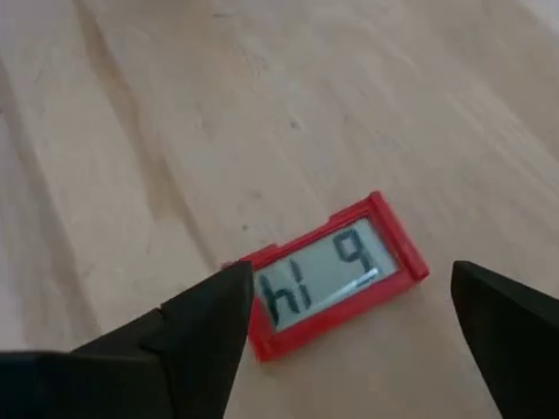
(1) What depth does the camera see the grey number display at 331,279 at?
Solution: From the viewpoint of this photo, the grey number display at 331,279 is 12.6 cm away.
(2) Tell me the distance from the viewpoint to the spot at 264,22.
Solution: In camera coordinates, the spot at 264,22 has a depth of 18.9 cm.
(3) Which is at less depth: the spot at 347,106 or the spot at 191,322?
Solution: From the camera's viewpoint, the closer of the spot at 347,106 and the spot at 191,322 is the spot at 191,322.
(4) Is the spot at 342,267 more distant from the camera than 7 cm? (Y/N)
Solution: Y
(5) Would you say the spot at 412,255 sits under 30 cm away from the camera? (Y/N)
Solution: Y
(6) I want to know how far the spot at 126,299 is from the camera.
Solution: The spot at 126,299 is at a depth of 14.4 cm.
